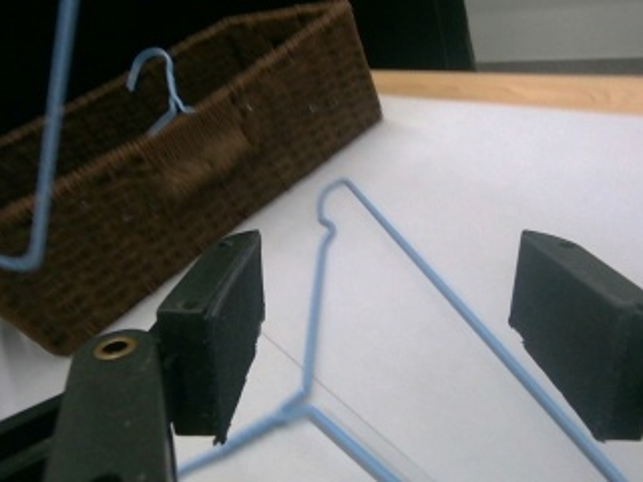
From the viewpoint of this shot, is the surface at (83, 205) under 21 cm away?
No.
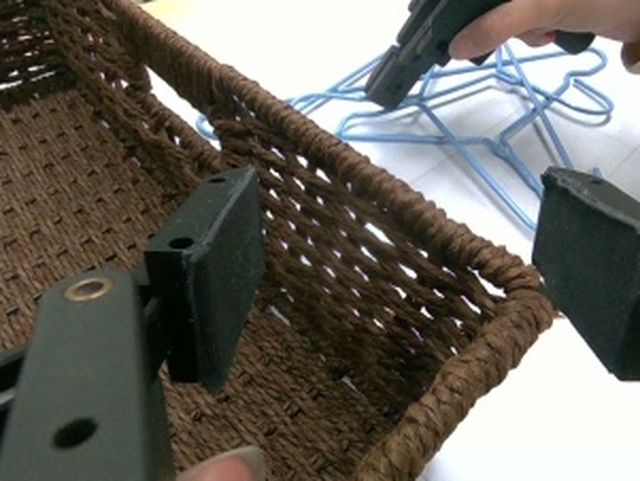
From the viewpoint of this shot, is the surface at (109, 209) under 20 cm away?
No.
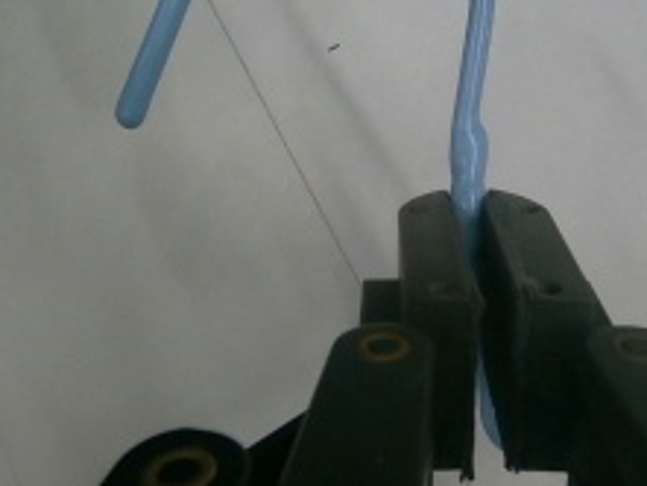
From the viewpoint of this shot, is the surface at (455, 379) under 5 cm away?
No.
